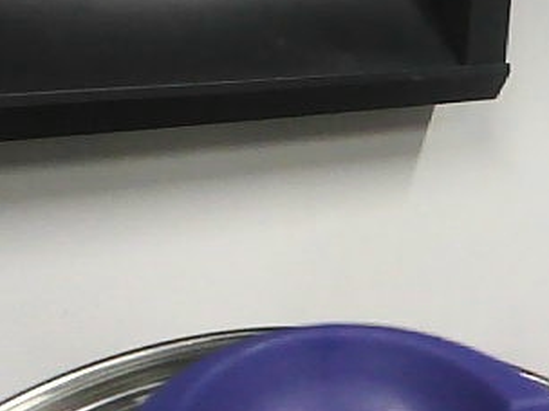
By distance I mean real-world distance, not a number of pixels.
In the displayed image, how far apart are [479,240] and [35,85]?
1.175 ft

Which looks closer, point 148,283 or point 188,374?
point 188,374

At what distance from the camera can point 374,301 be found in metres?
0.639

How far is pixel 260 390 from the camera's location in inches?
4.64

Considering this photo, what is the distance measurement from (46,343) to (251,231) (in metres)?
0.142

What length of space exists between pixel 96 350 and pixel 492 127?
32.5cm

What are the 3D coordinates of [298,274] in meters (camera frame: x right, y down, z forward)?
(0.017, 0.047, 0.606)

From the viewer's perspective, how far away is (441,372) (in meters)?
0.120

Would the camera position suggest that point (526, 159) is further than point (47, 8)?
Yes

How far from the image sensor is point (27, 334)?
0.530m

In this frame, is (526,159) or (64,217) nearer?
(64,217)

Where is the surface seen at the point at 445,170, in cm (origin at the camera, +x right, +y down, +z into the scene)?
(12.5, -2.6, 64.6)

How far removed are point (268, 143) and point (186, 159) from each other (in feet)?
0.183

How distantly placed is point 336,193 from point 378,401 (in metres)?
0.492

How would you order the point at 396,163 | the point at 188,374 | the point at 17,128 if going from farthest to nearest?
1. the point at 396,163
2. the point at 17,128
3. the point at 188,374

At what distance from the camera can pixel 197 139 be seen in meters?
0.556

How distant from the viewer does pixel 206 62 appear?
502mm

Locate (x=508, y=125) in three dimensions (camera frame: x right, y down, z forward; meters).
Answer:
(0.177, -0.061, 0.664)

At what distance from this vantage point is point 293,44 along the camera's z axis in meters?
0.528

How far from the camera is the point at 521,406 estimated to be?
112 millimetres

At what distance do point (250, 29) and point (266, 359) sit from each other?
16.29 inches

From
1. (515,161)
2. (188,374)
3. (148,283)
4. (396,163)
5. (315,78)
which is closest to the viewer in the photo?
(188,374)

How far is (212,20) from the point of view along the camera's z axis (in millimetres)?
505
